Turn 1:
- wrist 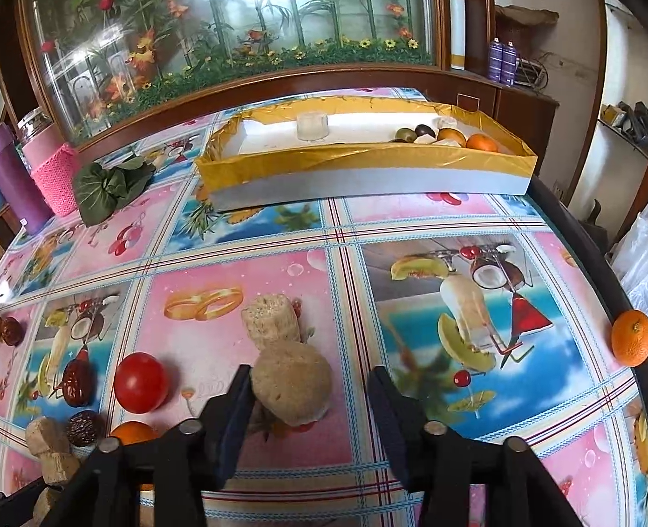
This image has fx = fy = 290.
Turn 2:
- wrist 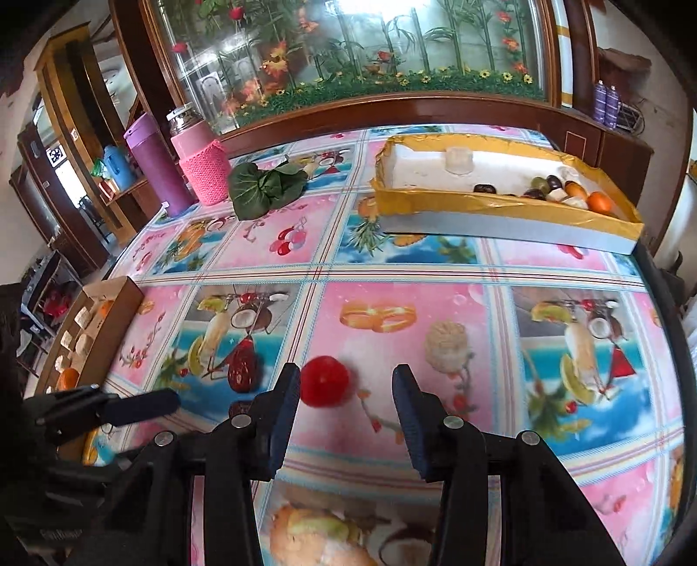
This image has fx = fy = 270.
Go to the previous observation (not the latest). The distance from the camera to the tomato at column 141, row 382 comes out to 10.4 cm.
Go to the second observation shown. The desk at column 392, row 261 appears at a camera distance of 21.9 cm.
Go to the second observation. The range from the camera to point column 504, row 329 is 15.8 cm.
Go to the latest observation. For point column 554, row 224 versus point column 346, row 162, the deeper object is point column 346, row 162.
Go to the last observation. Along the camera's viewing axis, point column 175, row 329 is 22.9 cm out.
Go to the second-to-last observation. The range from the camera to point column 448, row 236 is 18.6 cm.
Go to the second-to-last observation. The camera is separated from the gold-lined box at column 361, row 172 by 20.3 cm.
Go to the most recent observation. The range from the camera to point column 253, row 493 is 12.5 cm.
